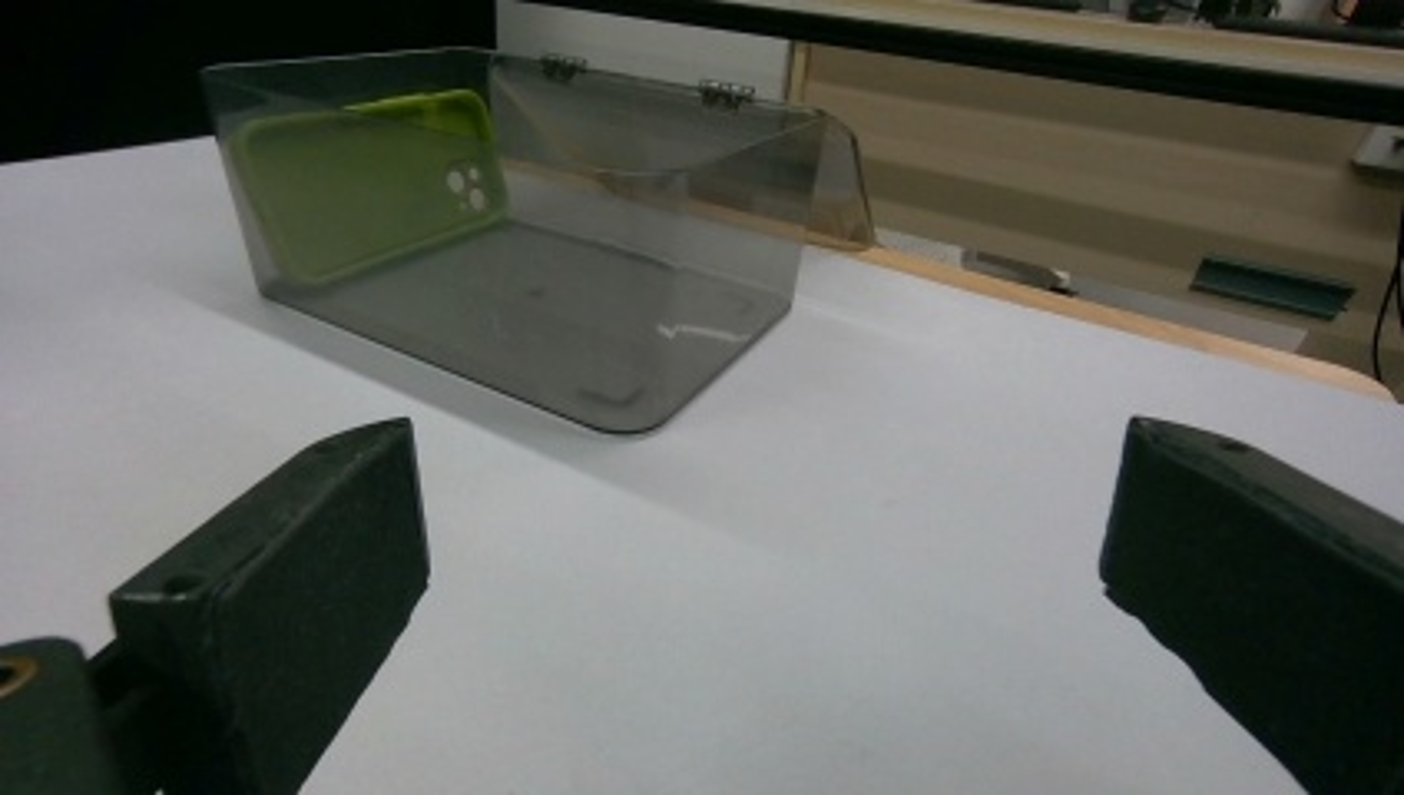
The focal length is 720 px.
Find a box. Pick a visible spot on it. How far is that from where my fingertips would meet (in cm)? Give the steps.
Where the fingertips would meet: pixel (757, 452), depth ≈ 11.2 cm
Box: pixel (538, 220), depth ≈ 23.8 cm
Forward = object depth − fingertip depth = 23.8 − 11.2 = 12.6 cm
Right of the fingertips ≈ -6.2 cm
Down from the fingertips ≈ -6.8 cm
Total distance = √(forward² + right² + down²) = √(12.6² + (-6.2)² + (-6.8)²) = 15.6 cm
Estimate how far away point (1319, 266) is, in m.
1.152
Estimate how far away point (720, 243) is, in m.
0.265
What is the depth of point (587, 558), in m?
0.216
